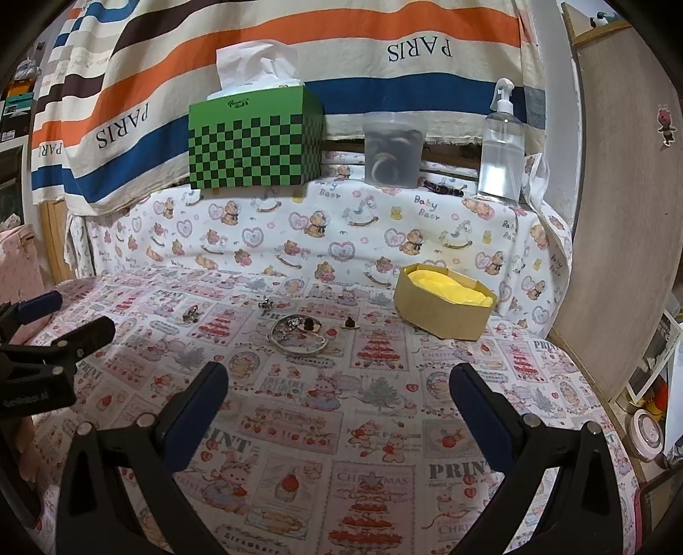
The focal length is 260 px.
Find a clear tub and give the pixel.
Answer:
[393, 150]

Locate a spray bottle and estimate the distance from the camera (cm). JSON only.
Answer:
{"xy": [502, 143], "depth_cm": 28.7}

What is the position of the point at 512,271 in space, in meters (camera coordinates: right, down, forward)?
(0.240, -0.023, 0.303)

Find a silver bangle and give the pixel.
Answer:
(298, 337)

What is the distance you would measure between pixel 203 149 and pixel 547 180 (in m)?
0.49

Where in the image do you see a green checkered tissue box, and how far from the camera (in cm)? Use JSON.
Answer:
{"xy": [255, 139], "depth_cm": 27.7}

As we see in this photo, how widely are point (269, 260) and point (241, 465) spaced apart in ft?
0.97

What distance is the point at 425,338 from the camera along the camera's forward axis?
257mm

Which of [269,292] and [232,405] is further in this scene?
[269,292]

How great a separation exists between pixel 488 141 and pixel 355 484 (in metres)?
0.44

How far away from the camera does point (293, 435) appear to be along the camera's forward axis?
0.514ft

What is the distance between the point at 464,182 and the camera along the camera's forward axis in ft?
1.24

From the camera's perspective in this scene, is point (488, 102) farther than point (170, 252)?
No

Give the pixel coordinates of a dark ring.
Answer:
[350,322]

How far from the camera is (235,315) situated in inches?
11.22

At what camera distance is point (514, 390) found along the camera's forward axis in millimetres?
194

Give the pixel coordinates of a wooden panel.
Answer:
(619, 214)

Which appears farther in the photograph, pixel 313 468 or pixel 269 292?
pixel 269 292

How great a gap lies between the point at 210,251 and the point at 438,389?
0.37 metres

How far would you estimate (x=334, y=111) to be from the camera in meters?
0.35

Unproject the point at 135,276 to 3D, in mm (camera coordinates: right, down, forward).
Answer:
(-367, -20, 366)

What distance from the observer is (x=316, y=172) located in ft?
1.23

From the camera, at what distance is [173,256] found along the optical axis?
40.4 cm
